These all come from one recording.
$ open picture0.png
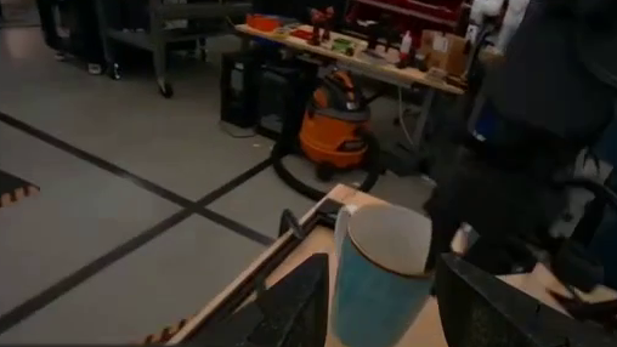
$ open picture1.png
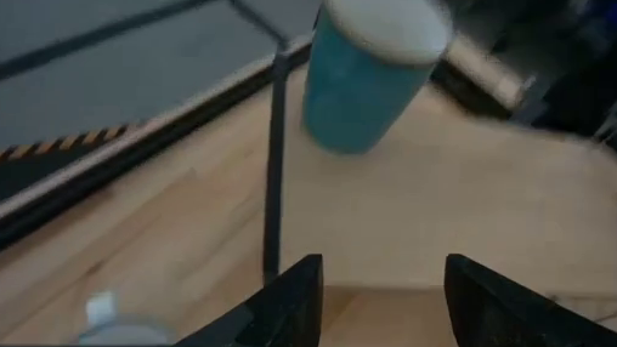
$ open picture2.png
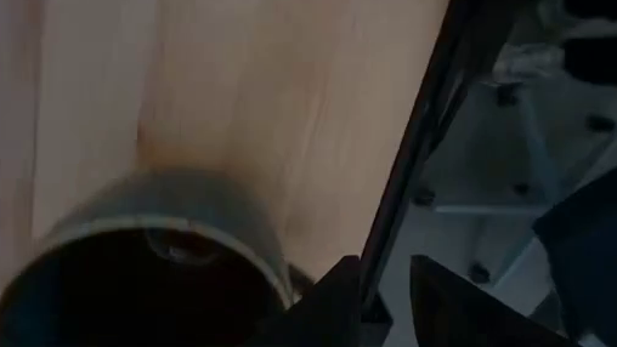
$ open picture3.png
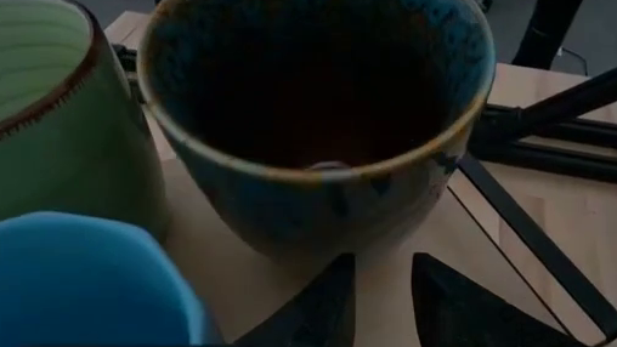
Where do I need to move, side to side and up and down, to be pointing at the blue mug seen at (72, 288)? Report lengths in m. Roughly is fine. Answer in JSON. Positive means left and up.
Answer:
{"left_m": 0.09, "up_m": 0.00}
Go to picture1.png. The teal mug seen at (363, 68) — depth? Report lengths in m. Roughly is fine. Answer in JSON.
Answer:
{"result_m": 0.26}
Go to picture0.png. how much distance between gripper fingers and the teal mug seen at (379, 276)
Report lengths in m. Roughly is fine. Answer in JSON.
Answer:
{"result_m": 0.20}
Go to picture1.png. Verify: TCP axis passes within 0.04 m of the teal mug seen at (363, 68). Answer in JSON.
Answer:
{"result": false}
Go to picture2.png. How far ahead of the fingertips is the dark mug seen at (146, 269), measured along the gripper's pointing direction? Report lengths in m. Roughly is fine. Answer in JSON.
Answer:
{"result_m": 0.10}
